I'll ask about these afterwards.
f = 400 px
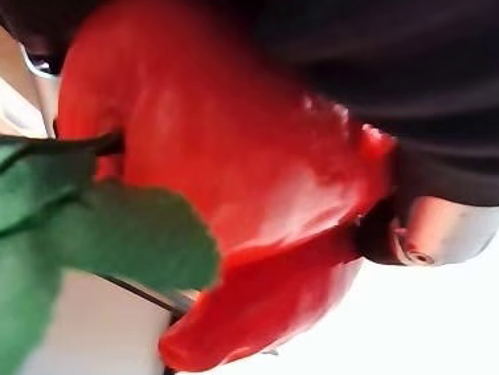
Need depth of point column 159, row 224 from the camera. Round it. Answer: About 10 centimeters
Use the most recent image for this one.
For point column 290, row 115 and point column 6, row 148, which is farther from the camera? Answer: Point column 290, row 115
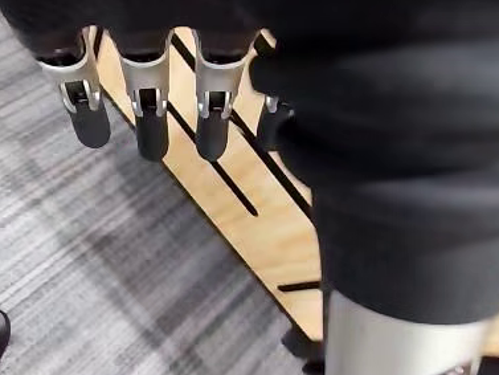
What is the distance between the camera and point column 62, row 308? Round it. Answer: About 56 centimeters
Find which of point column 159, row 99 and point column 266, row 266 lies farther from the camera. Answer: Point column 266, row 266
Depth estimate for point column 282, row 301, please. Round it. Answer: About 68 centimeters
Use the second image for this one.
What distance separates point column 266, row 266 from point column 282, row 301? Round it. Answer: About 8 centimeters
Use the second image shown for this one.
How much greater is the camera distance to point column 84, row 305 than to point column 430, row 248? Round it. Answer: About 51 centimeters
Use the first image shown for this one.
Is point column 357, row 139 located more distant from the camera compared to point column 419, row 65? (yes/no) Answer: Yes
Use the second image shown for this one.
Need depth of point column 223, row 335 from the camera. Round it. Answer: About 65 centimeters
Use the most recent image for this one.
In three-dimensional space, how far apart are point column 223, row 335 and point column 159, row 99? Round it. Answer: About 55 centimeters
